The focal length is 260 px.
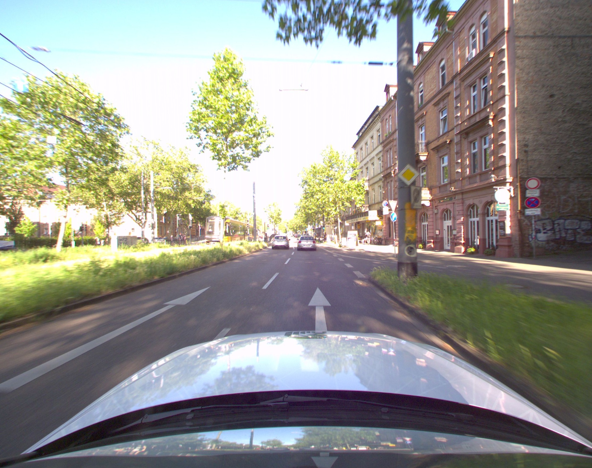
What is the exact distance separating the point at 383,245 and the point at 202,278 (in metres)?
25.7

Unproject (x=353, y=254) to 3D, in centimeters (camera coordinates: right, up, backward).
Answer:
(438, -156, -1957)

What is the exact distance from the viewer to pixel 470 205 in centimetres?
1700

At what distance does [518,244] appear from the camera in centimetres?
1348

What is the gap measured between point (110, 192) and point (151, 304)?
44.5m

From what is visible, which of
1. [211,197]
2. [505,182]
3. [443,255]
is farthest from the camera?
[211,197]

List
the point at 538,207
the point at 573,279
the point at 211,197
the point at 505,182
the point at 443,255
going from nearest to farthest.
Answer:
the point at 573,279 → the point at 538,207 → the point at 505,182 → the point at 443,255 → the point at 211,197

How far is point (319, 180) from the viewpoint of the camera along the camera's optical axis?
34422mm

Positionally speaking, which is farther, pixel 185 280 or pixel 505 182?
pixel 505 182

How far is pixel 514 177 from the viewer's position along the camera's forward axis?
13.6 m

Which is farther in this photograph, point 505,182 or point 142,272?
point 505,182

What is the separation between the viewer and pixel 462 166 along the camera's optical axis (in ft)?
57.2

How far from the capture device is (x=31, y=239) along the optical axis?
124 ft

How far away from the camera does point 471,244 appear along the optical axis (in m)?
17.2

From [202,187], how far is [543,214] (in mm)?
54847

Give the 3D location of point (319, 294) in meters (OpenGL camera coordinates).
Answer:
(0.61, -1.54, -6.56)

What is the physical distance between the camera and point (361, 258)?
1675 centimetres

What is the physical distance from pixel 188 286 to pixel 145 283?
120 cm

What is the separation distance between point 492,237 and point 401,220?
11.8 meters

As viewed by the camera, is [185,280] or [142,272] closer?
[142,272]

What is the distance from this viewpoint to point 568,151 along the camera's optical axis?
13479 millimetres

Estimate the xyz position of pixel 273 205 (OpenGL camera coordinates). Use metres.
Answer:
(-6.42, 8.04, -74.96)

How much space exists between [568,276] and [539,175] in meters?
7.77
